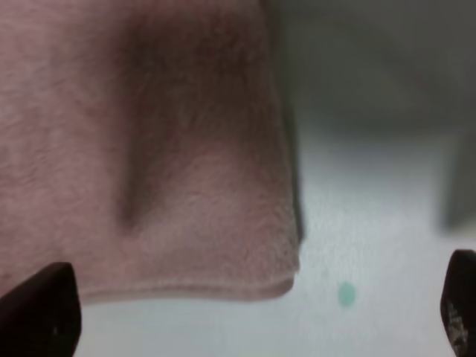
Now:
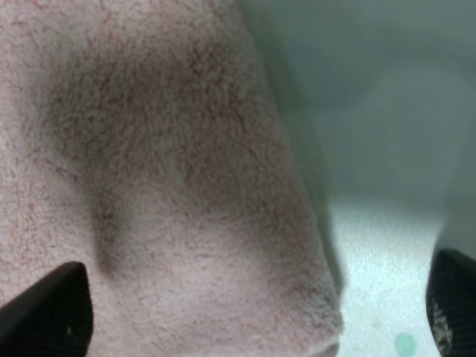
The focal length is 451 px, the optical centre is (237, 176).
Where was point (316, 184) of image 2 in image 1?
[297, 145]
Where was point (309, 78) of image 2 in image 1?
[307, 56]
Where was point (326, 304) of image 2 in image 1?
[289, 243]
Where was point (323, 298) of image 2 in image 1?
[287, 238]
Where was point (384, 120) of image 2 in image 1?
[360, 101]
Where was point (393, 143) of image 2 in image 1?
[363, 121]
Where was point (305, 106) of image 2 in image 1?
[300, 79]
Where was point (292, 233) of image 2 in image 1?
[271, 183]
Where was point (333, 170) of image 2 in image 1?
[313, 136]
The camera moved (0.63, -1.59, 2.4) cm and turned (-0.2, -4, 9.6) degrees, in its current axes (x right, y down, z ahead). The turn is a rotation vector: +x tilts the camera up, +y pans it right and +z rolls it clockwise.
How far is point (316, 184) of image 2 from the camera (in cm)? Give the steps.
In image 1: (297, 145)
Lens distortion: small
Without the rotation = (297, 145) rotated by (0.2, 4, -9.6) degrees = (323, 131)
Parallax in y = 131 - 184 = -53 px
Pixels from centre = 131 - 176 = -45 px
Depth = (focal length · move down - pixels from centre · move ahead) / parallax = (451 · (-1.59) - (-45) · 2.4) / (-53) = (-717.09 - (-108)) / (-53) = -609.09 / (-53) = 11.5 cm
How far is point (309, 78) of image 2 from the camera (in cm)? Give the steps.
In image 1: (307, 56)
Lens distortion: small
Without the rotation = (307, 56) rotated by (0.2, 4, -9.6) degrees = (318, 40)
Parallax in y = 40 - 78 = -38 px
Pixels from centre = 40 - 176 = -136 px
Depth = (focal length · move down - pixels from centre · move ahead) / parallax = (451 · (-1.59) - (-136) · 2.4) / (-38) = (-717.09 - (-326.4)) / (-38) = -390.69 / (-38) = 10.3 cm
